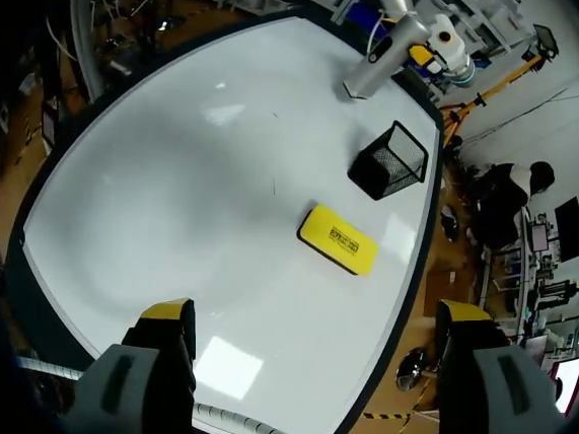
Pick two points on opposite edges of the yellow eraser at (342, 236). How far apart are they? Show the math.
Physical span ≈ 5.4 cm
Endpoints: (328, 258), (351, 225)
Span in pixels = √((351 - 328)² + (258 - 225)²) = 40 px
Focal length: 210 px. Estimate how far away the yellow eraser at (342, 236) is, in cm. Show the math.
Depth = focal length × physical span / span in pixels = 210 × 5.4 / 40 = 28.4 cm
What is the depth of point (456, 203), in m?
1.96
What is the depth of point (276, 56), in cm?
35.7
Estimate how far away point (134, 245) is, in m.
0.18
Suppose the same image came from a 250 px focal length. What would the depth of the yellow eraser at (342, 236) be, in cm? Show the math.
Depth = focal length × physical span / span in pixels = 250 × 5.4 / 40 = 33.8 cm
